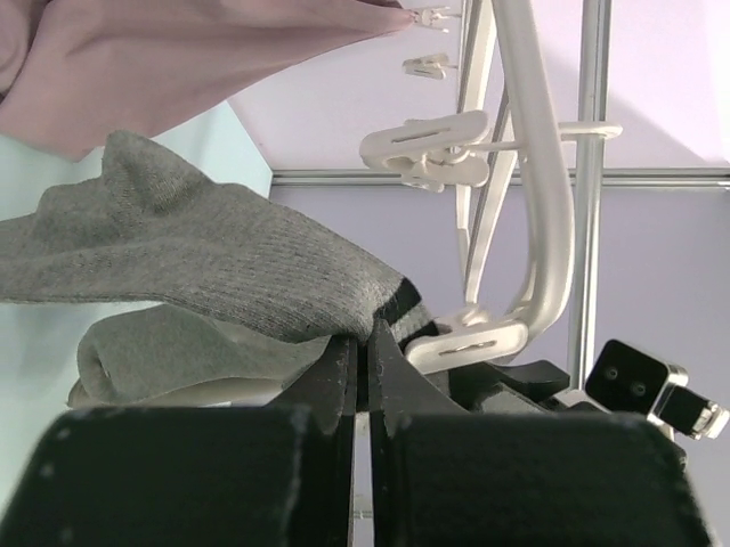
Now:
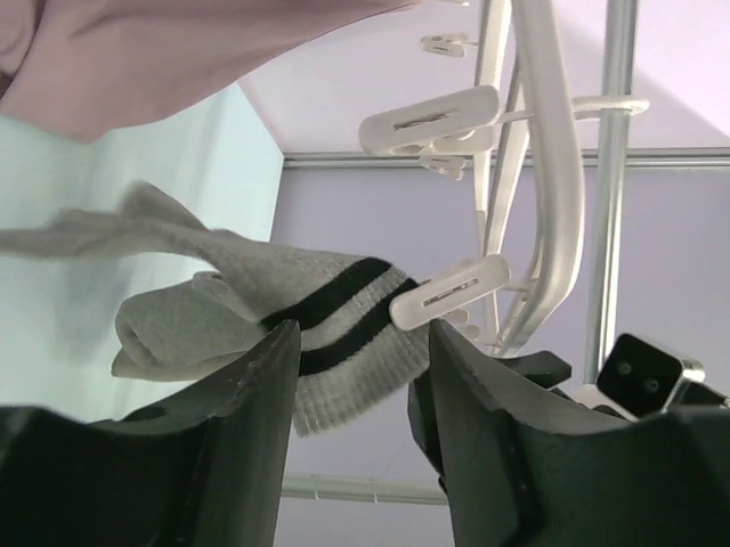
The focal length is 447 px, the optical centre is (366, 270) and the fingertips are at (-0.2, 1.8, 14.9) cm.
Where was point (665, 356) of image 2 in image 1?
[652, 361]
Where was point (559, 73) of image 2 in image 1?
[545, 97]
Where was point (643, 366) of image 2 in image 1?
[630, 371]
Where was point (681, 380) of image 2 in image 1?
[667, 384]
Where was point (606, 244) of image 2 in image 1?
[584, 261]
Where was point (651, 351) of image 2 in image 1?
[638, 356]
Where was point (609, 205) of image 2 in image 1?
[587, 224]
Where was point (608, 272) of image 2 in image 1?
[587, 288]
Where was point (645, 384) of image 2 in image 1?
[631, 388]
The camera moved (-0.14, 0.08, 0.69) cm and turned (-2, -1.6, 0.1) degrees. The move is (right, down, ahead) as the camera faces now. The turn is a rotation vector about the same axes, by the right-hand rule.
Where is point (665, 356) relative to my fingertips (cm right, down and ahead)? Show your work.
Match in image 1: (652, 361)
Lens distortion: too large to triangulate
Depth by eye ≈ 22.6 cm
Right of the camera ≈ 15.4 cm
Down from the camera ≈ 4.5 cm
Offset = (right, down, depth) - fingertips = (15.4, 4.5, 22.6) - (-0.2, 1.8, 14.9) = (15.6, 2.7, 7.7) cm
Is that point where the fingertips would close? no
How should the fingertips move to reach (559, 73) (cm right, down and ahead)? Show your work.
Match in image 1: (545, 97)
Lens distortion: small
With the camera's turn undone = (545, 97) rotated by (2, 1.6, -0.1) degrees = (562, 76)
Disparity in x = 562 - 559 = 3 px, too small to triangulate
Depth by eye ≈ 16.8 cm
Right of the camera = (x - centre x) × depth / focal length = (559 - 366) × 16.8 / 447 = 7.3 cm
Down from the camera = (y - centre y) × depth / focal length = (73 - 270) × 16.8 / 447 = -7.4 cm
Offset = (right, down, depth) - fingertips = (7.3, -7.4, 16.8) - (-0.2, 1.8, 14.9) = (7.5, -9.2, 1.9) cm
Is that point where the fingertips would close? no
